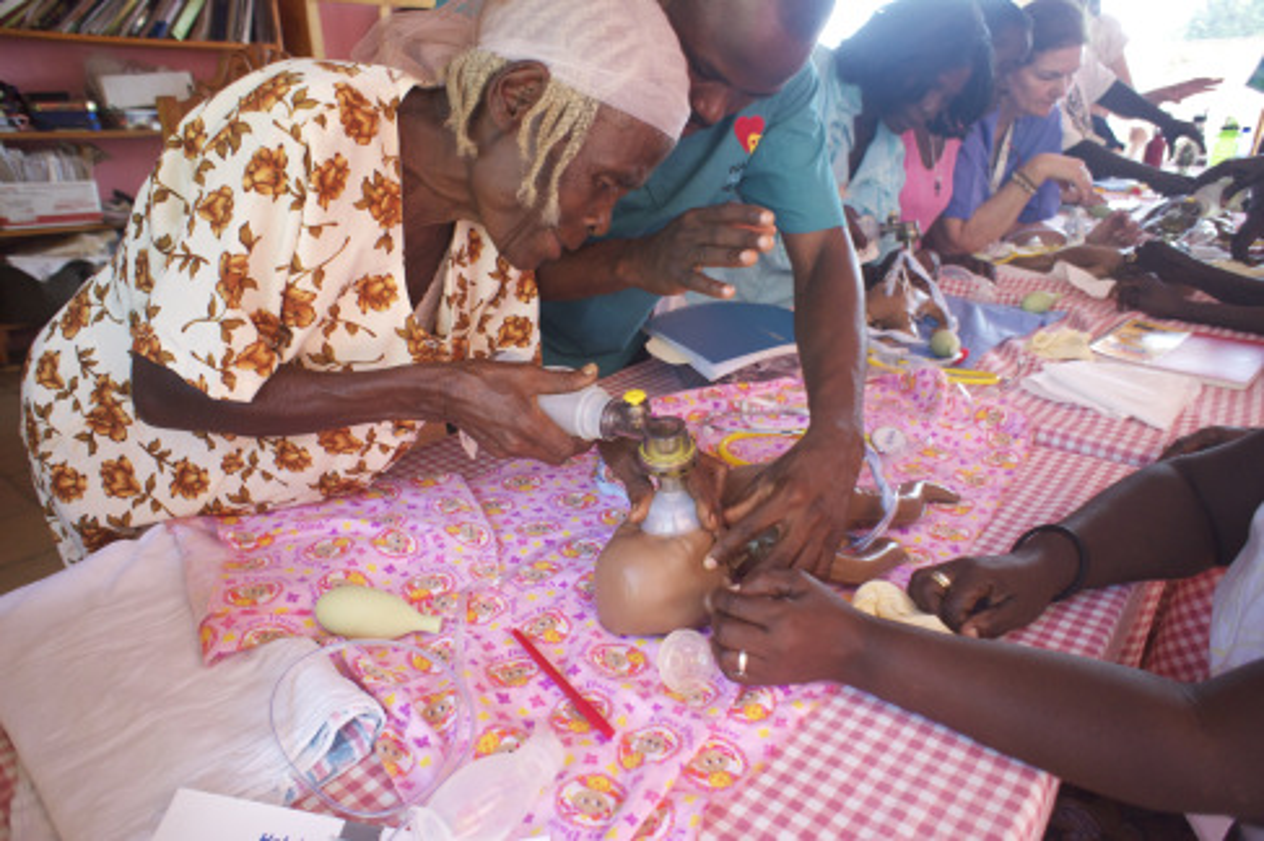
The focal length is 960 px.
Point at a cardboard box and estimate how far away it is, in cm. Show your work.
Pixel: (144, 89)
Endpoints: (102, 92), (190, 84)
Apparent span = sqrt((190 - 102)**2 + (92 - 84)**2) = 88 px
Actual span ~ 32.8 cm
Depth = focal length * actual span / apparent span = 960 * 32.8 / 88 = 357.8 cm
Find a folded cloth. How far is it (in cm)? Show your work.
Pixel: (1117, 390)
Endpoints: (1023, 380), (1197, 395)
Apparent span = sqrt((1197 - 1023)**2 + (395 - 380)**2) = 175 px
Actual span ~ 26.2 cm
Depth = focal length * actual span / apparent span = 960 * 26.2 / 175 = 143.7 cm
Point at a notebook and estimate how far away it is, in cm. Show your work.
Pixel: (722, 336)
Endpoints: (650, 341), (792, 330)
Apparent span = sqrt((792 - 650)**2 + (341 - 330)**2) = 142 px
Actual span ~ 23.4 cm
Depth = focal length * actual span / apparent span = 960 * 23.4 / 142 = 158.2 cm
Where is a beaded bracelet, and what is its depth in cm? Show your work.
Pixel: (1078, 554)
Endpoints: (1039, 525), (1083, 582)
Apparent span = sqrt((1083 - 1039)**2 + (582 - 525)**2) = 72 px
Actual span ~ 7.5 cm
Depth = focal length * actual span / apparent span = 960 * 7.5 / 72 = 100.0 cm
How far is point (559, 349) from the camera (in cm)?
158.5
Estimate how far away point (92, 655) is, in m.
0.845
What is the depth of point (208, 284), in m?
0.918
